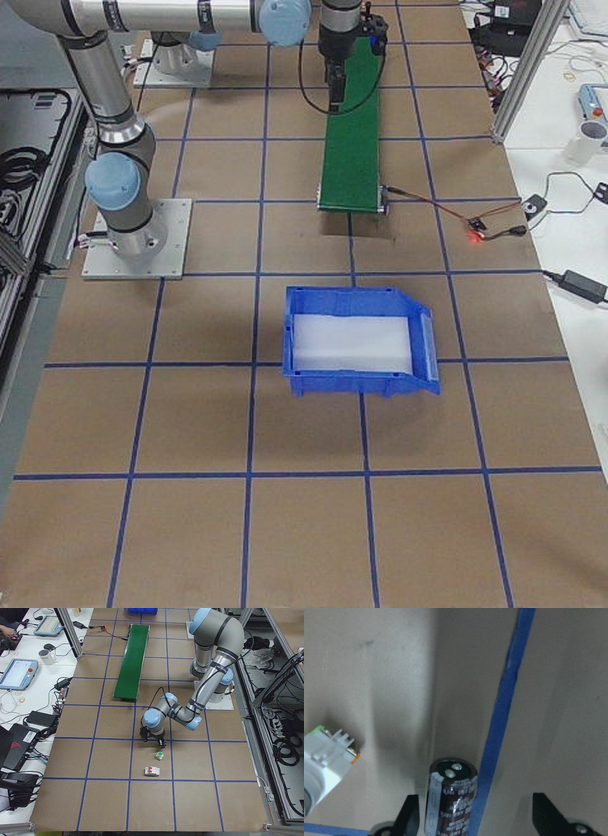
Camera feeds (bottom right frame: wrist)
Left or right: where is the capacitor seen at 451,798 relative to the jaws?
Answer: For the capacitor seen at 451,798, it's left.
